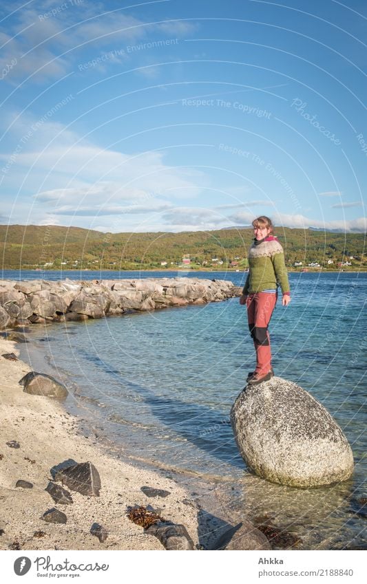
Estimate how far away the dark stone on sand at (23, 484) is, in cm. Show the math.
Edge pixels: (15, 483), (33, 485)
Actual span ≈ 30.7 cm
Span in pixels = √((33 − 15)² + (485 − 483)²) = 18 px
Focal length ≈ 450 px
Depth = focal length × actual span / span in pixels = 450 × 30.7 / 18 = 767.5 cm
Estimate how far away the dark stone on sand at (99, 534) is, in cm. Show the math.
Edge pixels: (91, 525), (106, 539)
Actual span ≈ 30.8 cm
Span in pixels = √((106 − 91)² + (539 − 525)²) = 21 px
Depth = focal length × actual span / span in pixels = 450 × 30.8 / 21 = 660.0 cm
